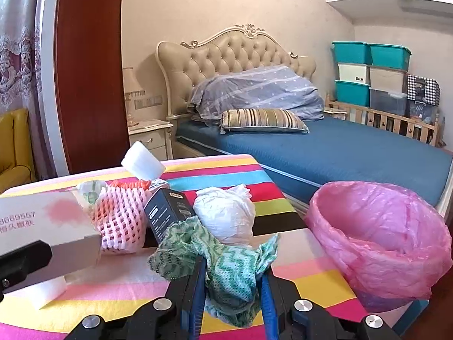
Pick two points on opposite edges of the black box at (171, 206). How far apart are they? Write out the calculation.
Physical size ≈ 5.3 cm
Endpoints: (148, 224), (185, 196)
Apparent size = √((185 - 148)² + (224 - 196)²) = 46 px
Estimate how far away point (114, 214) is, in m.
0.248
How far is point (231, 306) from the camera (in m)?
0.108
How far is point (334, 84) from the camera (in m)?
3.064
